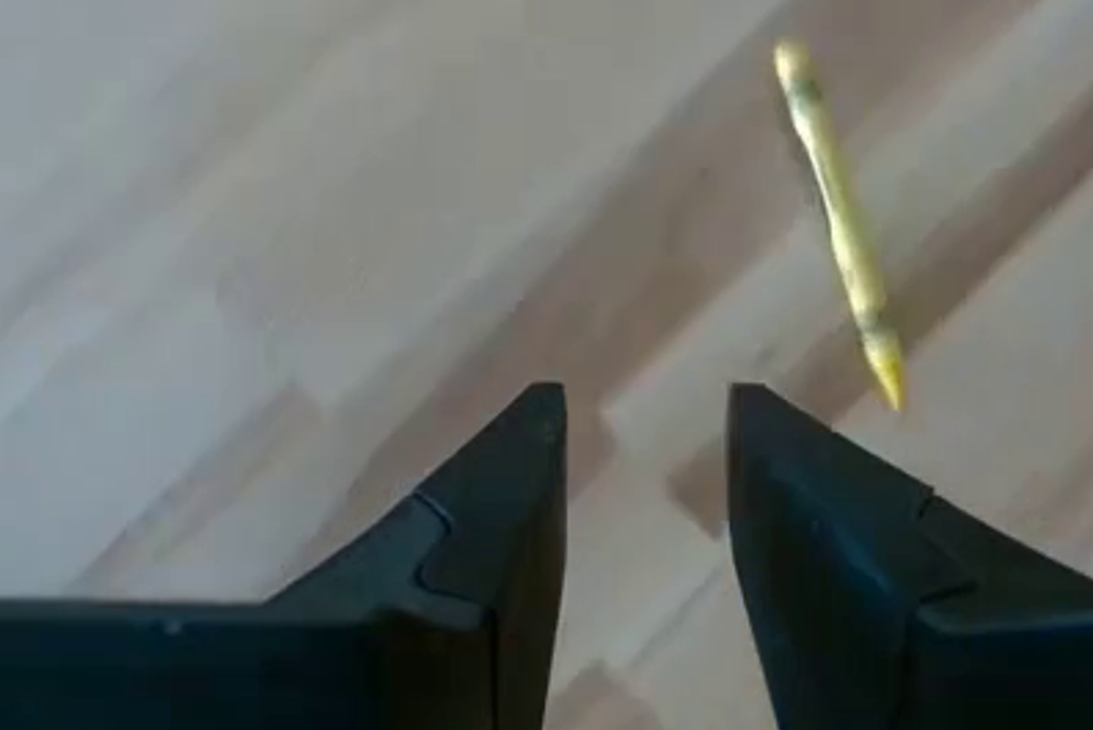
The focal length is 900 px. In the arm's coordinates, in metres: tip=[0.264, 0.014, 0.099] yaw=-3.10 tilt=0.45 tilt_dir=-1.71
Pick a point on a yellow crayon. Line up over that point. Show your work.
Yellow crayon: at (857, 268)
Where the gripper would land: (578, 393)
Gap right in the picture: about 0.070 m
Gap up in the picture: about 0.030 m
Picture right, in the arm's axes = (cos(yaw), sin(yaw)) = (cos(-3.10), sin(-3.10)) = (-0.999, -0.042)
Picture up, in the arm's axes = (-sin(yaw), cos(yaw)) = (0.042, -0.999)
Move = gap right * picture right + gap up * picture up = 0.070 * (-0.999, -0.042) + 0.030 * (0.042, -0.999) = (-0.069, -0.033) m
New position = tip + move = (0.264, 0.014) + (-0.069, -0.033) = (0.195, -0.019) m
Distance to move = sqrt((-0.069)^2 + (-0.033)^2) = 0.076 m
Lined up before the move (within 0.02 m)? 0.076 >= 0.02, so no
